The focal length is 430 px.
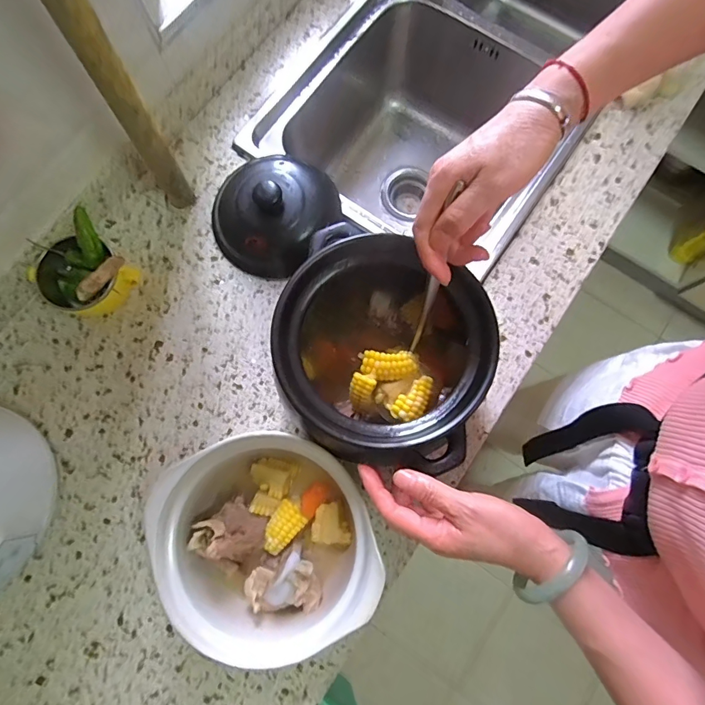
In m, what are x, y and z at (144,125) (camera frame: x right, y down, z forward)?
(-0.217, -0.237, 0.450)

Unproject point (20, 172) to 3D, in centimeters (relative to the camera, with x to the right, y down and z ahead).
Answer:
(-36.9, -20.0, 48.0)

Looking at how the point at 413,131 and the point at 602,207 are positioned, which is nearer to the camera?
the point at 602,207

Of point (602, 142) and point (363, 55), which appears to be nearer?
point (602, 142)

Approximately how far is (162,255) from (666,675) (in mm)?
646

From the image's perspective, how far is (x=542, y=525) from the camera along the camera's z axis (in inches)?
12.98

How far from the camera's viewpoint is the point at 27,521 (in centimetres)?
44.4

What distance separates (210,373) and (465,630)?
43.76 inches

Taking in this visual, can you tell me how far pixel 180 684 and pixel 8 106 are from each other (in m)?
0.632

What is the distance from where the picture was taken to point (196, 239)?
22.94 inches

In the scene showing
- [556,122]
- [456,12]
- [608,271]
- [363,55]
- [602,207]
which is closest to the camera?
[556,122]

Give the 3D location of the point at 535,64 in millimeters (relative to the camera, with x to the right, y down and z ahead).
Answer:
(281, -442, 664)

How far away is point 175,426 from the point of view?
21.03 inches

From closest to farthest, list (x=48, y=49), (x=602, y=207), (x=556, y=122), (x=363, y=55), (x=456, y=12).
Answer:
(x=556, y=122) < (x=48, y=49) < (x=602, y=207) < (x=456, y=12) < (x=363, y=55)

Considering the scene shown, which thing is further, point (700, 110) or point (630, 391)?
point (700, 110)

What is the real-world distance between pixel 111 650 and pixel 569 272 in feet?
2.352

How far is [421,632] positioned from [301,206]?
3.872 ft

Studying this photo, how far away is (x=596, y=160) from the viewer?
0.610m

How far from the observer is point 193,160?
0.608 m

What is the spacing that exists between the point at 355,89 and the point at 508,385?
673 mm

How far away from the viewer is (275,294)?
0.569 meters

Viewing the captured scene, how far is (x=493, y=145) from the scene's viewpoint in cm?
28.6

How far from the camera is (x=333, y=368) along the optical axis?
20.14 inches
